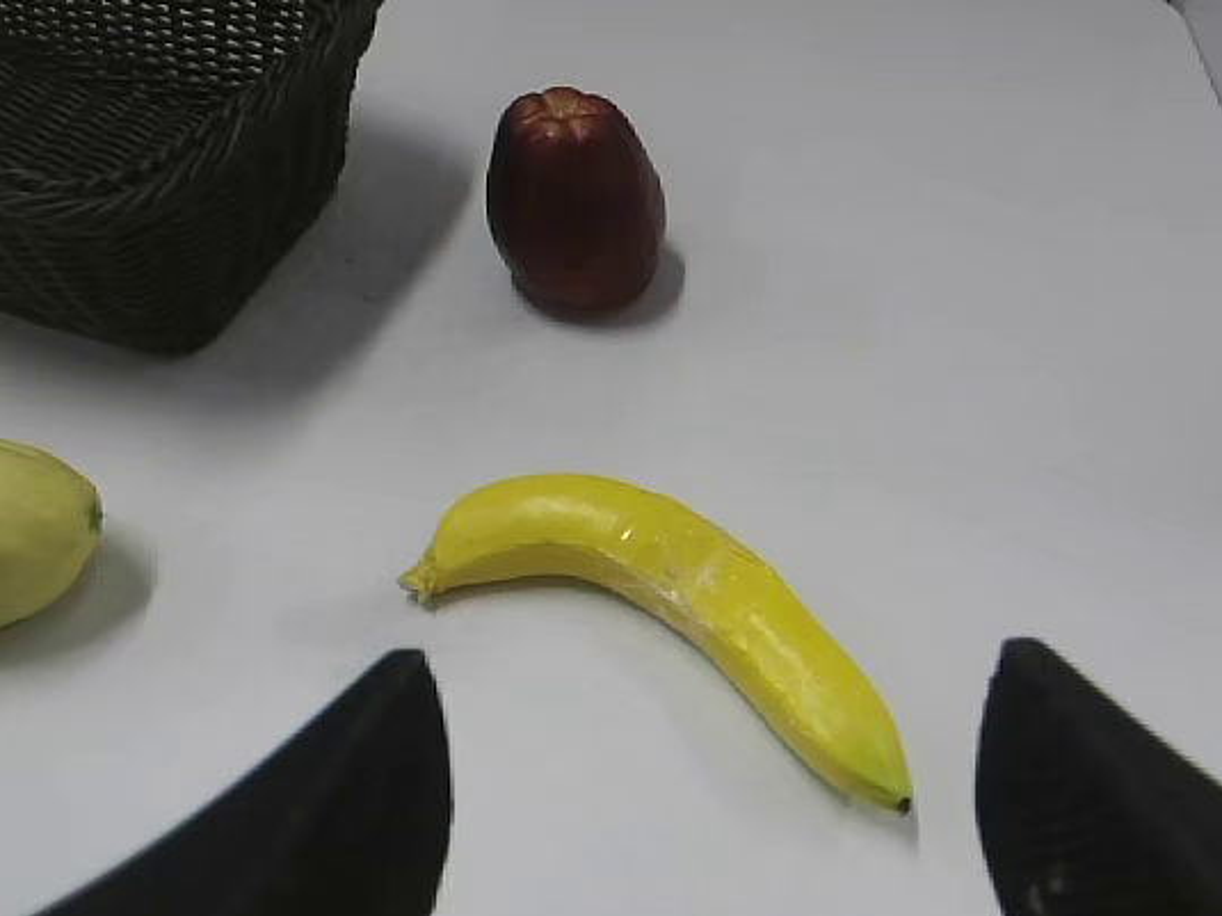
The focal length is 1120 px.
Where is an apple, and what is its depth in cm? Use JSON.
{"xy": [576, 199], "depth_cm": 41.6}
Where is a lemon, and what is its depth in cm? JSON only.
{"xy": [37, 531], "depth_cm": 33.7}
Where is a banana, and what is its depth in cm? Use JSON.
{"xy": [672, 606], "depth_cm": 35.8}
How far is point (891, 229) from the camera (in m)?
0.508
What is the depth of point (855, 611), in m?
0.387
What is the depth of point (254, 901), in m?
0.076
